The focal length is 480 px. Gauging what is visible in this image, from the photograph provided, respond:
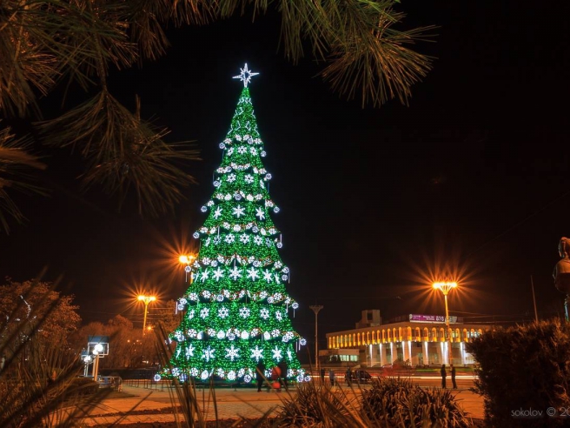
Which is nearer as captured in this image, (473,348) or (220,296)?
(473,348)

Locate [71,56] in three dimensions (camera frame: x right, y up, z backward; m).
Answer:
(-0.86, 0.64, -1.95)

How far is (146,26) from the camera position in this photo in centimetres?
310

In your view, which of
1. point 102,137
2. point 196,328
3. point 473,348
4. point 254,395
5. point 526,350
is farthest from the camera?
point 196,328

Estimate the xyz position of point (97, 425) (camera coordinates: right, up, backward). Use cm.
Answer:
(-90, -102, -232)

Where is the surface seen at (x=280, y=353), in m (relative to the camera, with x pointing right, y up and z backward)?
(-0.23, -6.66, -22.85)

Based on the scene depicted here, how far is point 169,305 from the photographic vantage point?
168 ft

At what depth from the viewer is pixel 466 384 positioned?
1362 inches

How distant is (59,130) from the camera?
255 cm

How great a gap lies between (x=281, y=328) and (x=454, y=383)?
946 centimetres

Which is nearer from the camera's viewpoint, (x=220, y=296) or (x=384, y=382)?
(x=384, y=382)

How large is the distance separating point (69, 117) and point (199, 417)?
1.74 m

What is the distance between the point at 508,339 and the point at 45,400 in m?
5.31

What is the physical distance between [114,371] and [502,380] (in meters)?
5.92

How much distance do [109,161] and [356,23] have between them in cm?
156

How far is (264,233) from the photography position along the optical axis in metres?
24.5

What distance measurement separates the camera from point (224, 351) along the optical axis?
2233 centimetres

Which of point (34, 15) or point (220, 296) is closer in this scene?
point (34, 15)

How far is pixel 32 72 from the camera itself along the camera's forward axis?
2.72 meters

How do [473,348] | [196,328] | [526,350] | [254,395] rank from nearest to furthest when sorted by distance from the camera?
1. [526,350]
2. [473,348]
3. [254,395]
4. [196,328]

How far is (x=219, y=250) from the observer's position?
23962mm

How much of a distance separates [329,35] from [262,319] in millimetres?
21723

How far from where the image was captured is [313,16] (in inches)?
98.7
